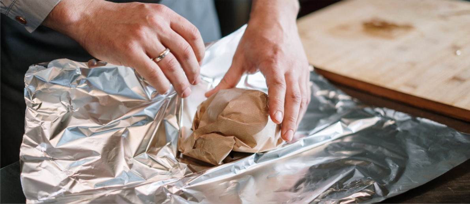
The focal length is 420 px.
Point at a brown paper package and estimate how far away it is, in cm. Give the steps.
Position in the image: (231, 126)
Edges: (178, 143), (268, 114)
Span in the image = √((268 - 178)² + (143 - 114)²) = 95 px
Actual span ≈ 12.0 cm
Depth = focal length × actual span / span in the image = 420 × 12.0 / 95 = 53.1 cm
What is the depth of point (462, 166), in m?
0.535
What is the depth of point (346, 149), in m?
0.572
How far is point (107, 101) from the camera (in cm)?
55.2
